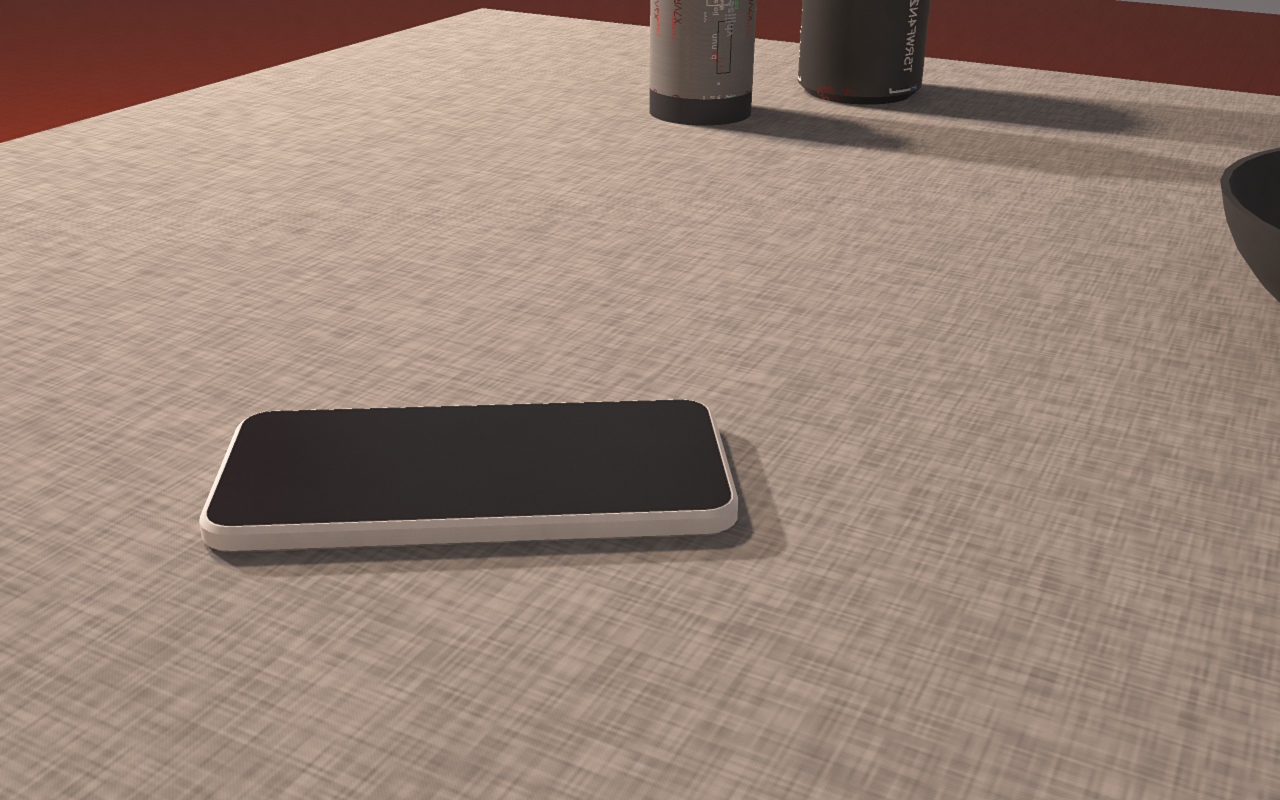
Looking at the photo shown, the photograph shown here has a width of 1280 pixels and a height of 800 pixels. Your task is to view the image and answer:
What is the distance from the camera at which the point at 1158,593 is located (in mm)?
340

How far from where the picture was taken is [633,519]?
357 millimetres

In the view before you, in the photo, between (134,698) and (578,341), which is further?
(578,341)

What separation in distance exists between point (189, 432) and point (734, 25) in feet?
1.409

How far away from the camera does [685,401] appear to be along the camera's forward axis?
1.373ft

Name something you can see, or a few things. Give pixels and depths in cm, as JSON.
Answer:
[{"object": "phone", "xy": [470, 476], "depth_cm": 37.5}]

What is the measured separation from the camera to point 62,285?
20.63 inches

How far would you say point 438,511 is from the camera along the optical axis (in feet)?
1.173

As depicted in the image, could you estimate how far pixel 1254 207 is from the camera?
0.517m

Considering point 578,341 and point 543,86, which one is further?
point 543,86

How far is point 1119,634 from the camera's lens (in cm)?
32.5

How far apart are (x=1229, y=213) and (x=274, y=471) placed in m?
0.341

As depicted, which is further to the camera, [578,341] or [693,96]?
[693,96]

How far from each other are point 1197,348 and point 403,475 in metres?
0.292

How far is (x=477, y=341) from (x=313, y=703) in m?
0.202

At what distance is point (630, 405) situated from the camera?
1.363 ft

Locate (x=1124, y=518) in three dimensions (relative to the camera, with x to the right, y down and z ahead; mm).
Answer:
(137, 34, 373)

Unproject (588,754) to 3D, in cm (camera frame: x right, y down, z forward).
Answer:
(-1.1, 7.6, 28.4)
